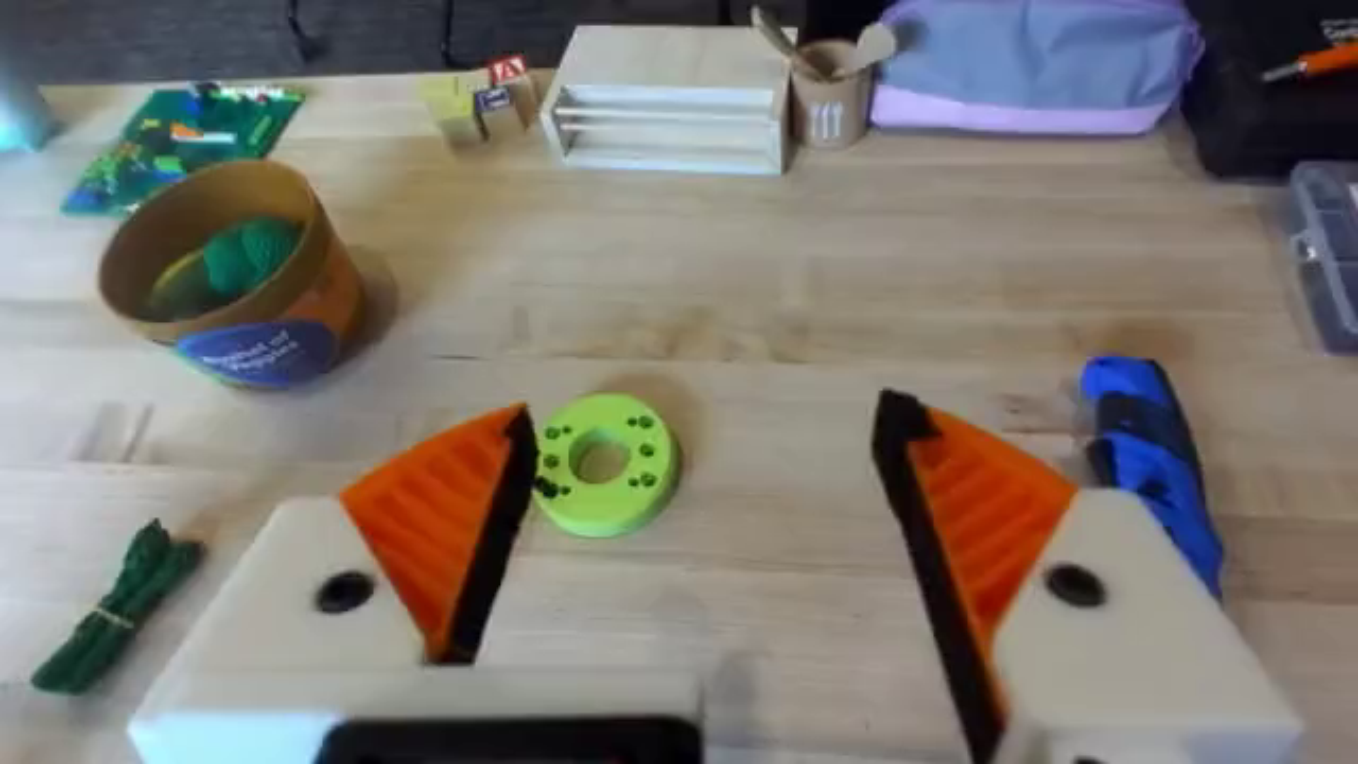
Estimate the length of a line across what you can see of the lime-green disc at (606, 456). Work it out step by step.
Real size ≈ 8.9 cm
Edges: (606, 393), (606, 535)
Apparent size = 535 - 393 = 142 px
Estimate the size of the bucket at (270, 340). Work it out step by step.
Real size ≈ 15.6 cm
Edges: (176, 186), (286, 387)
Apparent size = √((286 - 176)² + (387 - 186)²) = 229 px
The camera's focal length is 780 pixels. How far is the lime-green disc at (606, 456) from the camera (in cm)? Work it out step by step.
Depth = focal length · real size / apparent size = 780 · 8.9 / 142 = 48.9 cm
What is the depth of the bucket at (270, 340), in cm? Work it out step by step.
Depth = focal length · real size / apparent size = 780 · 15.6 / 229 = 53.1 cm
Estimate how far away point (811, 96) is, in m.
0.572
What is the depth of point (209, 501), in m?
0.498
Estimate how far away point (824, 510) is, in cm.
44.7
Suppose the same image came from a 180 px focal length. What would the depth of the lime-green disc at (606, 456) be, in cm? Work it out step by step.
Depth = focal length · real size / apparent size = 180 · 8.9 / 142 = 11.3 cm
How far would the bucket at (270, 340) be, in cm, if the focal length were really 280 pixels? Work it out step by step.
Depth = focal length · real size / apparent size = 280 · 15.6 / 229 = 19.1 cm
